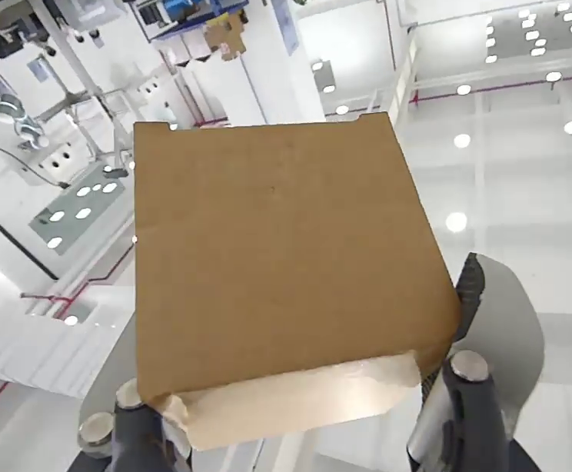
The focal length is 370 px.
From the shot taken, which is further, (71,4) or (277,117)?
(277,117)

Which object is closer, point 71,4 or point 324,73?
point 71,4

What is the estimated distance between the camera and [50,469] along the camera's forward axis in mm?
4633

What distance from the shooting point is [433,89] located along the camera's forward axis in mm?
7968

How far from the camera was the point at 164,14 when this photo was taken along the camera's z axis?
5.000m

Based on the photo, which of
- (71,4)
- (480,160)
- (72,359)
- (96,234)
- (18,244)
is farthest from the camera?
(96,234)

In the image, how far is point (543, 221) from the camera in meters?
4.596

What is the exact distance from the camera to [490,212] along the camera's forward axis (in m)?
5.066

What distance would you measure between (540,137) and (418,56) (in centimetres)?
359.1

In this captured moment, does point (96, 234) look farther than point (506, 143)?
Yes

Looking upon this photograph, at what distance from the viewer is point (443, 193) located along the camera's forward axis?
5696 millimetres

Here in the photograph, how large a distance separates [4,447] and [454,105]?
31.219ft

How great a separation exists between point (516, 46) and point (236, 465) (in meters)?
9.040

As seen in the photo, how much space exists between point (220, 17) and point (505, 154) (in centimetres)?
459.5

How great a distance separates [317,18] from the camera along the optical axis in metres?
7.825

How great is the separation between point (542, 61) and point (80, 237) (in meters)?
9.843

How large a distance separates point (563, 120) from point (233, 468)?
712.2cm

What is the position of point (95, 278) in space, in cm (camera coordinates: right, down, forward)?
(-369.0, 84.1, 737.7)

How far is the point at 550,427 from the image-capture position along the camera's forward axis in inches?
115.70

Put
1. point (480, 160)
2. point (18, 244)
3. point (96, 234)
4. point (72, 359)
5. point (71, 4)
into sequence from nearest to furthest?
point (71, 4), point (72, 359), point (480, 160), point (18, 244), point (96, 234)

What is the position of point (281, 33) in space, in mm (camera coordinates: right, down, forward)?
(-94, -2759, 5394)

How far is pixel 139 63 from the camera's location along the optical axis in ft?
22.269

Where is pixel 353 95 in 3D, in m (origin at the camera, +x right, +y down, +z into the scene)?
(1.442, -3.168, 8.669)
